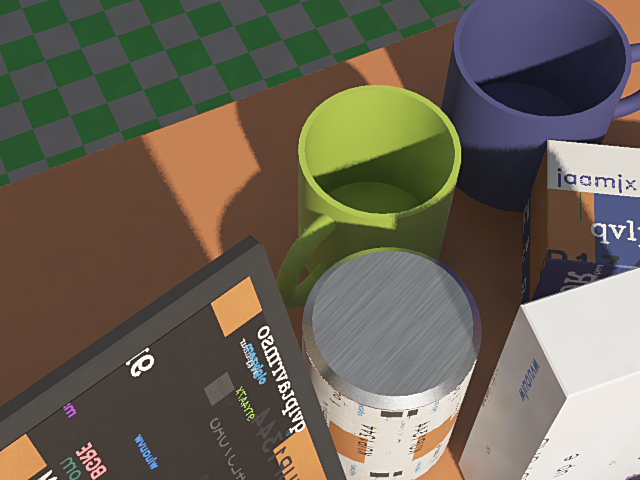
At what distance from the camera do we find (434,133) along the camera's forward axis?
54.1 centimetres

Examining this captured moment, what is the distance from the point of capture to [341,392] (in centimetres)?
43.4

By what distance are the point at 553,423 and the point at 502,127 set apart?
0.200 metres

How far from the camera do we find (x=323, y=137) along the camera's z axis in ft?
1.804

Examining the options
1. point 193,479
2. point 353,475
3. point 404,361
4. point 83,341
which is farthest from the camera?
point 83,341

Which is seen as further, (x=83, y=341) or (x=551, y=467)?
(x=83, y=341)

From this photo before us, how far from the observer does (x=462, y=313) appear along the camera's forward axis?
17.64 inches

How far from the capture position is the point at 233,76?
5.607 feet

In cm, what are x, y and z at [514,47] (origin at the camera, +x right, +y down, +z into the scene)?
(11.0, -10.9, 61.5)

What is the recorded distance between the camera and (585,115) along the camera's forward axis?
0.531 m

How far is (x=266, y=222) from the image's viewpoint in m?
0.597

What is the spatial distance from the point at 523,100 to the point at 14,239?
0.980ft

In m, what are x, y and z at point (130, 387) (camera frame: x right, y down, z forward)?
(-0.064, 0.050, 0.367)

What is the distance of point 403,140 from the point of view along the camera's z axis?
1.856 ft

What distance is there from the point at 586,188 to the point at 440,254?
9.4 centimetres

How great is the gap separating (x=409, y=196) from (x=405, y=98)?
8.0cm

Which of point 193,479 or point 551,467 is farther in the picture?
point 551,467
